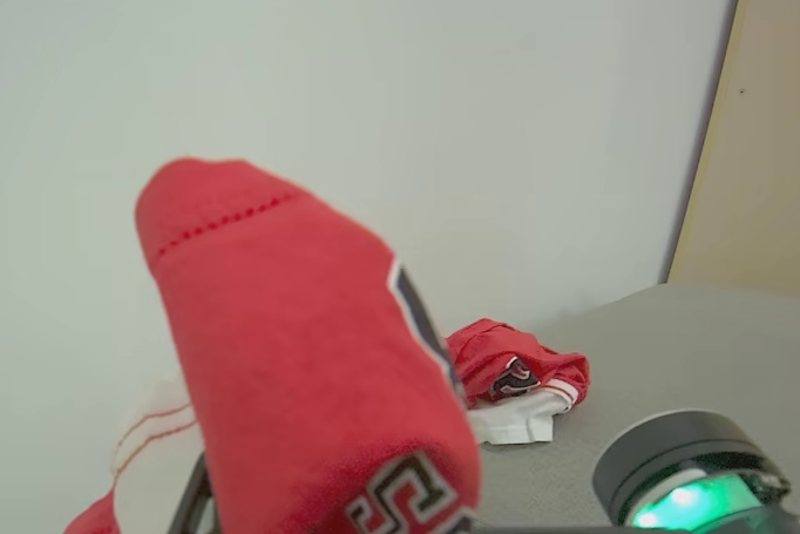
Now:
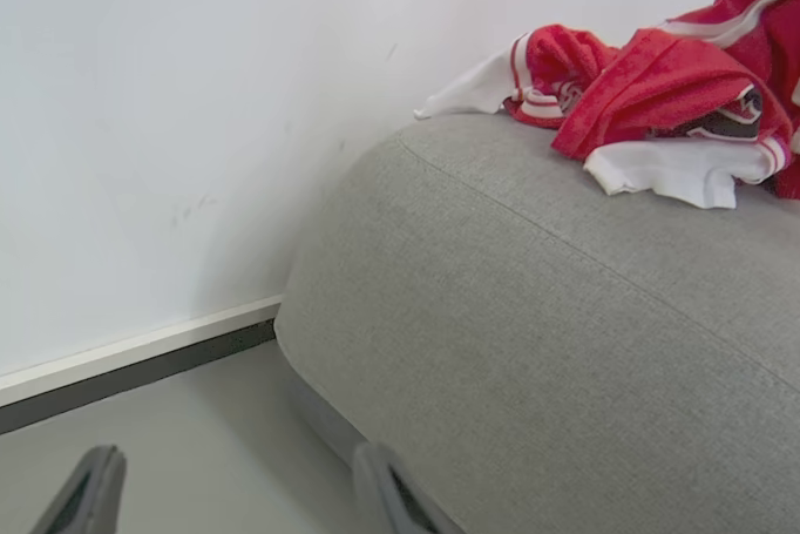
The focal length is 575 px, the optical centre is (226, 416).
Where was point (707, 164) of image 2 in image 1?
[517, 420]
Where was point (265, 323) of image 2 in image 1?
out of view
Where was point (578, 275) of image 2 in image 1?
hidden
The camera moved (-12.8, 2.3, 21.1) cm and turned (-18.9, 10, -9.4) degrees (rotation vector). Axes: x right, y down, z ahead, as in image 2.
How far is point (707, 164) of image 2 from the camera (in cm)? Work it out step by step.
In image 1: (517, 420)
Lens distortion: too large to triangulate
Estimated depth ≈ 37.8 cm
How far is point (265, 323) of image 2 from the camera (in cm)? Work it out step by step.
In image 1: out of view, so can't triangulate
Estimated depth ≈ 73.9 cm
